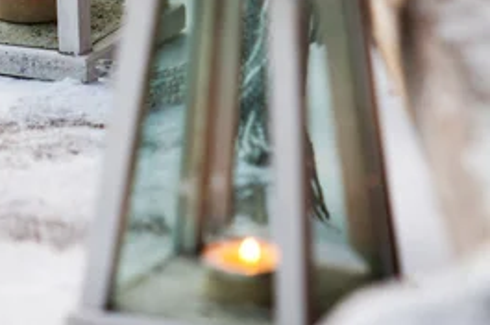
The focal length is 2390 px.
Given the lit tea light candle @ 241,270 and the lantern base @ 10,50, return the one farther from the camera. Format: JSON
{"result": "lantern base"}
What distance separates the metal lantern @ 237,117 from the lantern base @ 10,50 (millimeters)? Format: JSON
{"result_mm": 332}
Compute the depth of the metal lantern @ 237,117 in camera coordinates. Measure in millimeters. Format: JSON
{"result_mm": 1187}
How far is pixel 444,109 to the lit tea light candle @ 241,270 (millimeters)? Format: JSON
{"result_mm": 126}
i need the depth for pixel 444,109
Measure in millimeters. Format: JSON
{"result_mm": 1155}
